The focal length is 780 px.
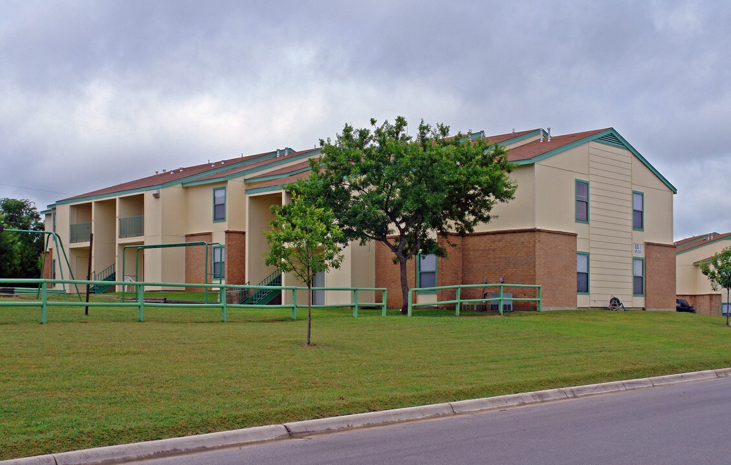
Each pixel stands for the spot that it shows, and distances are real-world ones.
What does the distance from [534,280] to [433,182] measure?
21.9 ft

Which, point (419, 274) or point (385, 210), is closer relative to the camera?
point (385, 210)

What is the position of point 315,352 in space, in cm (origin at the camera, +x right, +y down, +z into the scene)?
(-100, 238, 1553)

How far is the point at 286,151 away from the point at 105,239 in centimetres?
1197

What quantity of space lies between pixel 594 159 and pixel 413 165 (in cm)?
1067

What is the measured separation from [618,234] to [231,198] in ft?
61.7

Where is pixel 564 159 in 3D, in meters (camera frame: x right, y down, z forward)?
(7.87, -2.90, 30.92)

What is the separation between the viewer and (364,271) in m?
32.7

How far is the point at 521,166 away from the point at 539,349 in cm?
1312

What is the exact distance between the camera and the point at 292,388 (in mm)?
11883

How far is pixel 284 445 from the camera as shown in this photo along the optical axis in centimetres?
919

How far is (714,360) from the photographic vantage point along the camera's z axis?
58.5ft

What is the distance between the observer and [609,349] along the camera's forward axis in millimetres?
18609

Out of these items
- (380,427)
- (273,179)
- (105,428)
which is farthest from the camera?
(273,179)

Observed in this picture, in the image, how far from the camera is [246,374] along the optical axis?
12633mm

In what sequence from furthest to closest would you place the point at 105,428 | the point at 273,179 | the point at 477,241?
the point at 273,179 > the point at 477,241 > the point at 105,428

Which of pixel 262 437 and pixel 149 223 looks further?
pixel 149 223

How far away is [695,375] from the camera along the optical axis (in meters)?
16.2

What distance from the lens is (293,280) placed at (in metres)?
34.5

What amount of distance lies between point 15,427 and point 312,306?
13.8 m

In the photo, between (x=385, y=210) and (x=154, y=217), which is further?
(x=154, y=217)

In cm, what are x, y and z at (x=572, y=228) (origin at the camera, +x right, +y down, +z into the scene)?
(824, -17, 3105)

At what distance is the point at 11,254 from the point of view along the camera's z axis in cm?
5250
